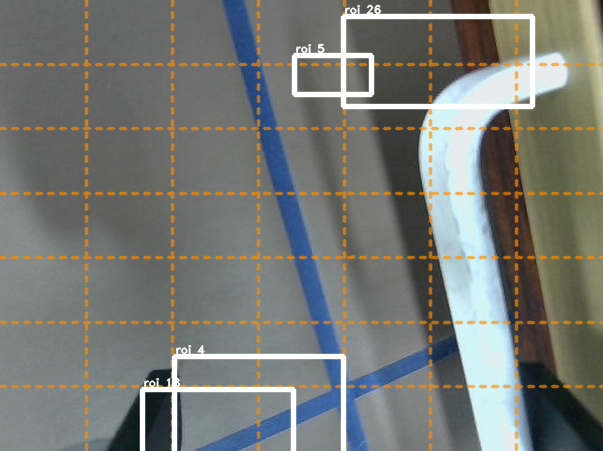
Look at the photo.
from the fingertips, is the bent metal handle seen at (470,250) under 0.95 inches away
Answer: no
